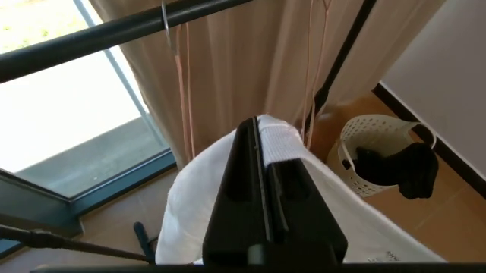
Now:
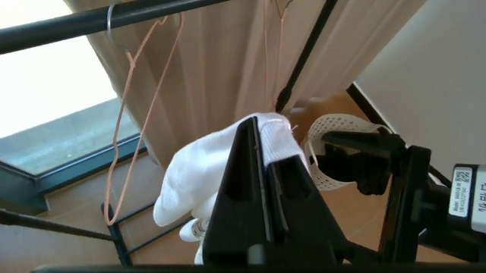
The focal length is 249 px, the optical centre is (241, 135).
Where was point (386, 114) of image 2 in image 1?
[419, 112]
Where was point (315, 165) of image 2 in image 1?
[352, 170]
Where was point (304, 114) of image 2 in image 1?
[332, 119]
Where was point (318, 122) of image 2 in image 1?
[348, 125]
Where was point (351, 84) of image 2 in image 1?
[377, 84]
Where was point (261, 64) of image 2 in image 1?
[288, 69]
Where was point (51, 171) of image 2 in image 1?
[83, 193]
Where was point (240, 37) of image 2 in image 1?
[269, 40]
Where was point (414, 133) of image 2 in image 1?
[453, 129]
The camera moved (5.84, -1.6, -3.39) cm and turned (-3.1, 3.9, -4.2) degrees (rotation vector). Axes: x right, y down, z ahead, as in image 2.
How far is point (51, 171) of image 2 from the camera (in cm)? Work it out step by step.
In image 1: (83, 193)
Lens distortion: small
Corrected for the turn = (83, 193) rotated by (3.1, -3.9, 4.2) degrees = (56, 169)
Shift in x = 56 - 51 = 5 px, too small to triangulate
Depth ≈ 121.0 cm
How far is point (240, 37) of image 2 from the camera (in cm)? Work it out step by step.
In image 1: (269, 40)
Lens distortion: small
Corrected for the turn = (269, 40) rotated by (3.1, -3.9, 4.2) degrees = (260, 27)
Shift in x = 260 - 240 = 20 px
Pixels from centre = 260 - 241 = 19 px
Depth = (focal length × move right - pixels from centre × move ahead) / shift = (249 × 5.84 - 19 × (-3.39)) / 20 = (1454.16 - (-64.41)) / 20 = 1518.57 / 20 = 75.9 cm
